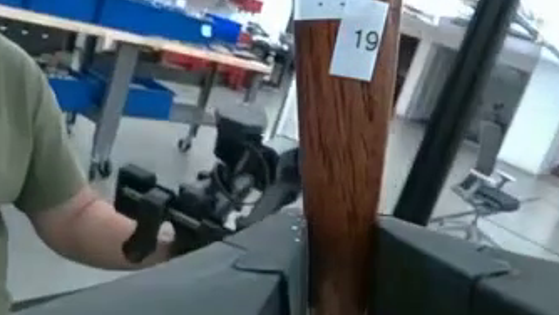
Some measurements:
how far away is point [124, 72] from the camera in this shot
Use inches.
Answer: 141.2 inches
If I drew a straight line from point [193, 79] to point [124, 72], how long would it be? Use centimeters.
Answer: 104.4 centimeters
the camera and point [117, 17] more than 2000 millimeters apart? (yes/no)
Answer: Yes
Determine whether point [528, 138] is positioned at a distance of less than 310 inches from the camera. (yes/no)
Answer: Yes
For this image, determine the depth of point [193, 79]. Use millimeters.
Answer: 4584 millimeters
